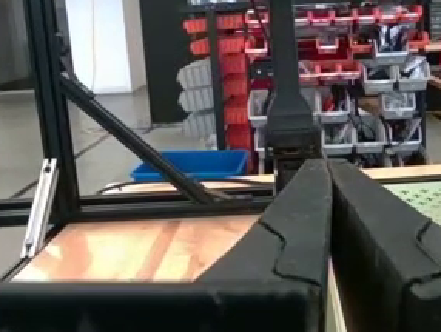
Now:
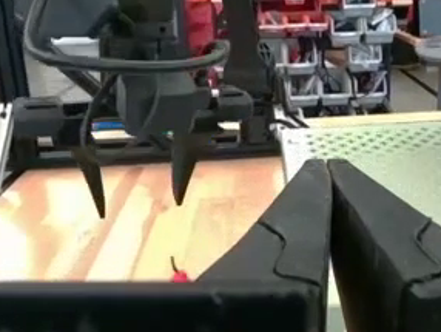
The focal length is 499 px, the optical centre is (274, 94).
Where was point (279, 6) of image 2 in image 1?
[312, 56]
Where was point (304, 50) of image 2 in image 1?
[337, 98]
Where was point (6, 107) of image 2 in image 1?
[51, 162]
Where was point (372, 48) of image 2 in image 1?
[406, 95]
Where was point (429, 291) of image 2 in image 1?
on the gripper
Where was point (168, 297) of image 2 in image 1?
on the gripper
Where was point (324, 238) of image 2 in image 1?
on the gripper
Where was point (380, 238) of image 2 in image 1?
on the gripper
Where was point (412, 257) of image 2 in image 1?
on the gripper
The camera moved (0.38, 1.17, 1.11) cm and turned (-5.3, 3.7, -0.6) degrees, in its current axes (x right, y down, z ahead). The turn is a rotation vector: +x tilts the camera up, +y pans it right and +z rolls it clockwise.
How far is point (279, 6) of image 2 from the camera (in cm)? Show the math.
In image 1: (312, 56)
Lens distortion: small
Without the rotation = (312, 56) rotated by (5.3, -3.7, 0.6) degrees = (281, 10)
Parallax in y = 10 - 6 = 4 px, too small to triangulate
Depth: about 245.3 cm
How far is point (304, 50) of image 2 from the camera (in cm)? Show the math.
In image 1: (337, 98)
Lens distortion: small
Without the rotation = (337, 98) rotated by (5.3, -3.7, 0.6) degrees = (305, 52)
Parallax in y = 52 - 50 = 2 px, too small to triangulate
Depth: about 248.7 cm
